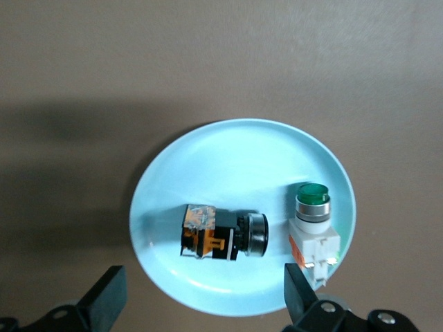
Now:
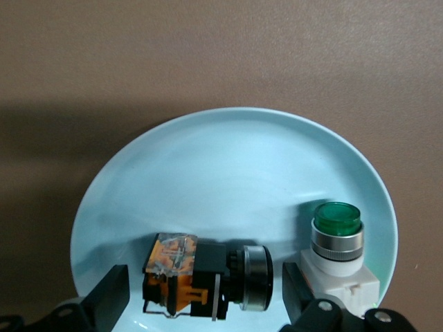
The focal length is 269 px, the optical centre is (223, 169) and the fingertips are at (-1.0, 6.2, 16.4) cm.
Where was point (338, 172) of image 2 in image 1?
[314, 163]
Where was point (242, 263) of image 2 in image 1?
[247, 224]
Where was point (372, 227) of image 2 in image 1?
[338, 201]
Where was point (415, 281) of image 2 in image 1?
[372, 243]
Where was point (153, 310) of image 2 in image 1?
[187, 253]
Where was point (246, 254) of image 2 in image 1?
[250, 219]
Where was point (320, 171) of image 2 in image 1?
[303, 162]
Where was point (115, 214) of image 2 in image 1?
[158, 190]
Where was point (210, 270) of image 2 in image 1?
[226, 226]
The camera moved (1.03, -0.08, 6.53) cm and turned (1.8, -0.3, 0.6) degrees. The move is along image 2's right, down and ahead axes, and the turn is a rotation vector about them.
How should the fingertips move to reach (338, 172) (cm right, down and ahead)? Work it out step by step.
Same point in image 1: (314, 163)
Lens distortion: small
With the camera's turn undone = (314, 163) rotated by (-1.8, 0.3, -0.6) degrees = (316, 170)
Parallax in x = 316 - 338 = -22 px
Pixels from centre = 316 - 223 = 93 px
Depth = (focal length * move right - pixels from centre * move ahead) / parallax = (269 * 1.03 - 93 * 6.53) / (-22) = (277.07 - 607.29) / (-22) = -330.22 / (-22) = 15.0 cm
Right of the camera = (x - centre x) * depth / focal length = (338 - 223) * 15.0 / 269 = 6.4 cm
Down from the camera = (y - centre y) * depth / focal length = (172 - 169) * 15.0 / 269 = 0.2 cm
From the fingertips = (right, down, depth) - fingertips = (6.4, 0.2, 15.0) - (-1.0, 6.2, 16.4) = (7.4, -6.0, -1.4) cm
Between the fingers? no
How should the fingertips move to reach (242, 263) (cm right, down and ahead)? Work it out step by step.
Same point in image 1: (247, 224)
Lens distortion: small
With the camera's turn undone = (247, 224) rotated by (-1.8, 0.3, -0.6) degrees = (249, 233)
Parallax in y = 233 - 263 = -30 px
Pixels from centre = 233 - 169 = 64 px
Depth = (focal length * move down - pixels from centre * move ahead) / parallax = (269 * (-0.08) - 64 * 6.53) / (-30) = (-21.52 - 417.92) / (-30) = -439.44 / (-30) = 14.6 cm
Right of the camera = (x - centre x) * depth / focal length = (242 - 223) * 14.6 / 269 = 1.0 cm
Down from the camera = (y - centre y) * depth / focal length = (263 - 169) * 14.6 / 269 = 5.1 cm
From the fingertips = (right, down, depth) - fingertips = (1.0, 5.1, 14.6) - (-1.0, 6.2, 16.4) = (2.0, -1.1, -1.8) cm
Between the fingers? maybe
